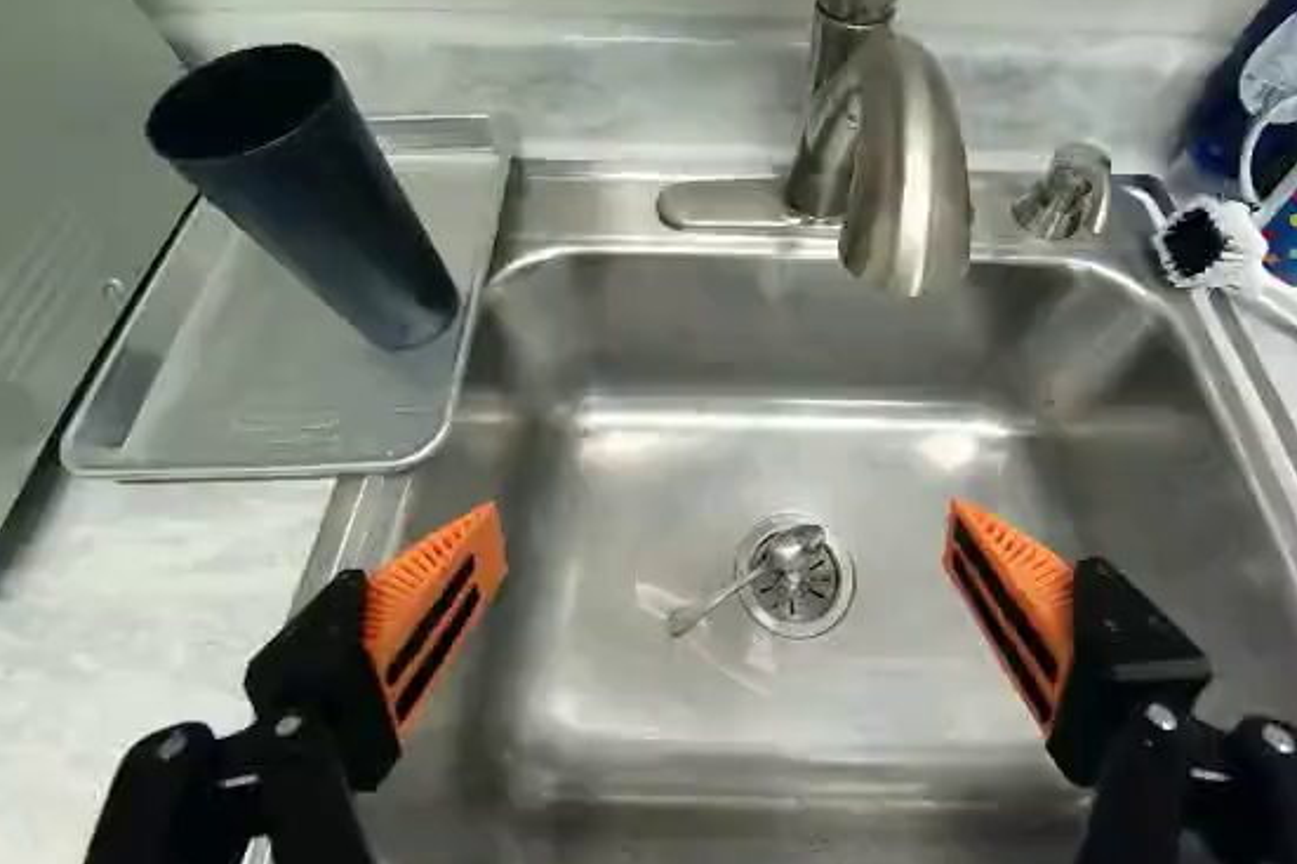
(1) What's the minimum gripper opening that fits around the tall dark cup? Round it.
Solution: 3 inches
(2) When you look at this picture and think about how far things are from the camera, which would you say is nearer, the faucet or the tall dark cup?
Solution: The faucet
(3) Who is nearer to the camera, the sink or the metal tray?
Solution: The metal tray
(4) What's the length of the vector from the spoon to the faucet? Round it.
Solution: 15 inches
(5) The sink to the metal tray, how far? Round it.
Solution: 14 inches
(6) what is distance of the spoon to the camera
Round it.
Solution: 20 inches
